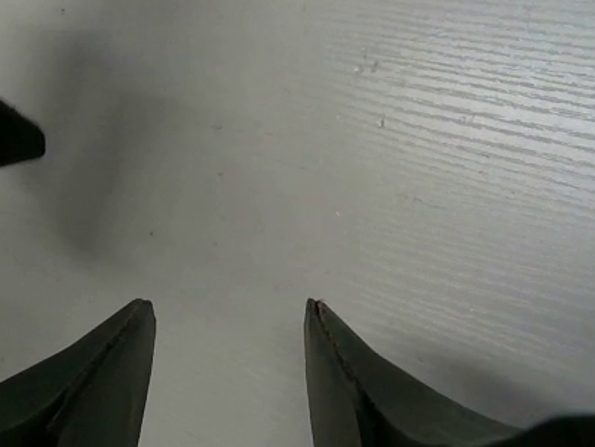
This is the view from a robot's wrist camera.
Which is the far one, the point at (190, 237) or the point at (351, 403)? The point at (190, 237).
What is the direct line distance between the point at (560, 231) and the point at (130, 427) in mm? 151 mm.
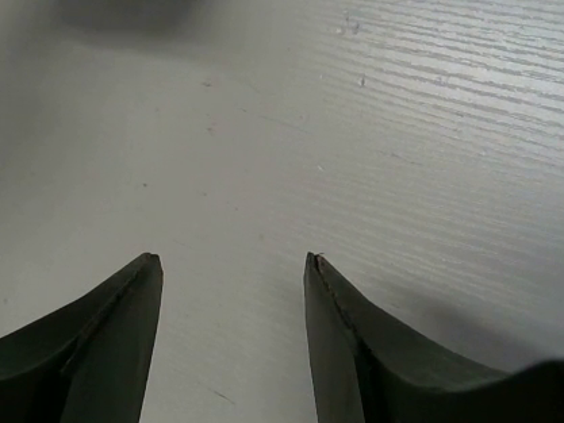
Which is the far one, the point at (202, 106) or the point at (18, 230)? The point at (18, 230).
What is the direct line distance between the point at (432, 0) and the point at (10, 373) in mm? 193 mm.
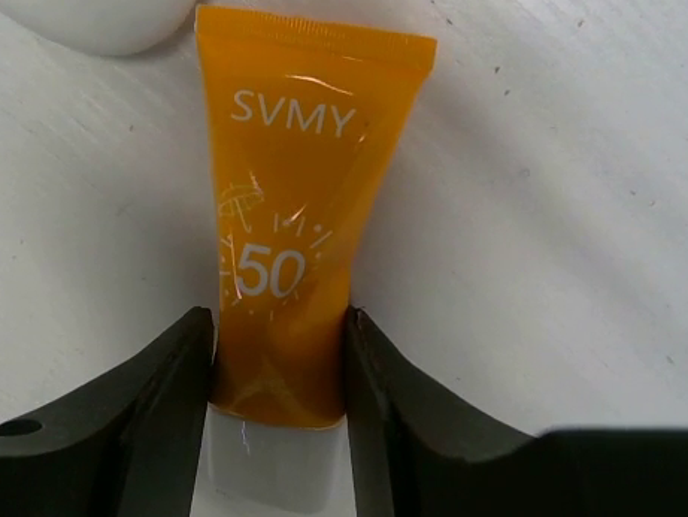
What is the direct line distance between the point at (276, 88) and the point at (454, 11) in mm? 39 mm.
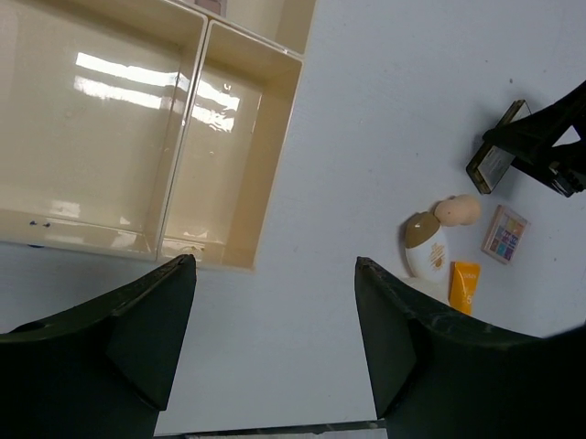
What is the direct line distance between the point at (139, 244) and the point at (554, 34) in mm? 603 mm.
